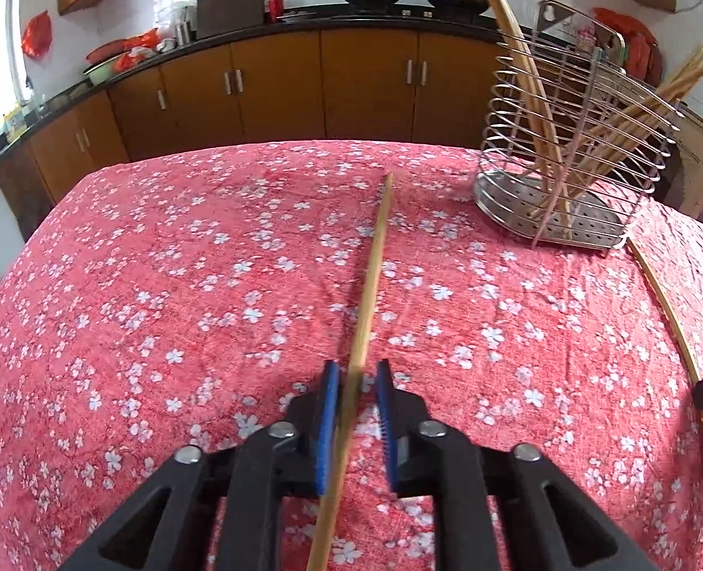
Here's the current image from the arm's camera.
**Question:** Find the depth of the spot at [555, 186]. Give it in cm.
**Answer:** 15.4cm.

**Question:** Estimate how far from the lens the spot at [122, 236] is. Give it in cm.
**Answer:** 20.3cm.

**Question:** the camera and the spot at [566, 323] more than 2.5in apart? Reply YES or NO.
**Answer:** YES.

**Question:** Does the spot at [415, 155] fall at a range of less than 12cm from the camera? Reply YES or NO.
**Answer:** NO.

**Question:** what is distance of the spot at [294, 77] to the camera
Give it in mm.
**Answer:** 1041mm.

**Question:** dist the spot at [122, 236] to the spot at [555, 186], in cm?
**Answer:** 31.9cm.

